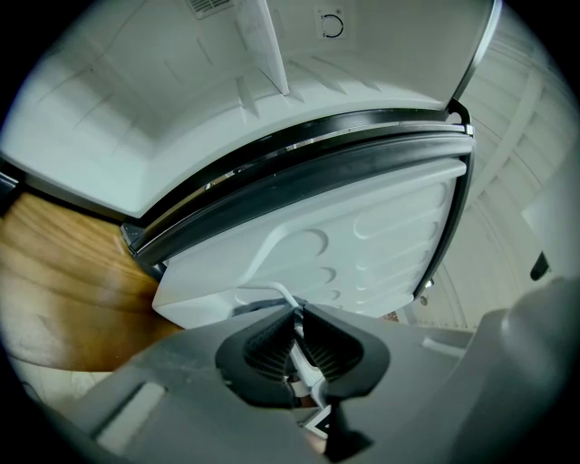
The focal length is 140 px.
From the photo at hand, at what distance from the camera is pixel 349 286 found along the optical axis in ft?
0.668

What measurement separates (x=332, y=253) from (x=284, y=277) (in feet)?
0.219

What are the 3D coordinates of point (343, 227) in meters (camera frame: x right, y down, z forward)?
(0.047, -0.009, 0.132)

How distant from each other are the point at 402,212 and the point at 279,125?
0.505 ft

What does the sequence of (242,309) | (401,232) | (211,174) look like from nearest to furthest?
(211,174) → (401,232) → (242,309)

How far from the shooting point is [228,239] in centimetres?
10.5

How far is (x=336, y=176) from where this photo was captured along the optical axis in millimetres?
92

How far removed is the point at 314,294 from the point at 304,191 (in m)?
0.161

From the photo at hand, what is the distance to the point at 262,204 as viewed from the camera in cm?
9.9

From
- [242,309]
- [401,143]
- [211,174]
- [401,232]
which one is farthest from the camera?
[242,309]

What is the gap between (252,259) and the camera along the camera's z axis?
0.083 metres

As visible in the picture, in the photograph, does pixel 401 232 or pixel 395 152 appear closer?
pixel 395 152

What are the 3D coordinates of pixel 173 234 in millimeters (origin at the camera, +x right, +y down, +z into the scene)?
(-113, -1, 102)

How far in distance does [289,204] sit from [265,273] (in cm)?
9.4

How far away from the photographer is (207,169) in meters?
0.104

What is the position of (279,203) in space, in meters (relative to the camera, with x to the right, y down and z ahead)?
(-0.012, -0.024, 0.100)

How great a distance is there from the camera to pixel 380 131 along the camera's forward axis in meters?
0.086

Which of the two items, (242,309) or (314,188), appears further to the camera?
(242,309)

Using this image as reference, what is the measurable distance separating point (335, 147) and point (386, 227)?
0.353ft

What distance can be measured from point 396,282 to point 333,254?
19.3 cm

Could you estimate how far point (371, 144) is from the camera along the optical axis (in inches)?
3.36

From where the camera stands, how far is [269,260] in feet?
0.482
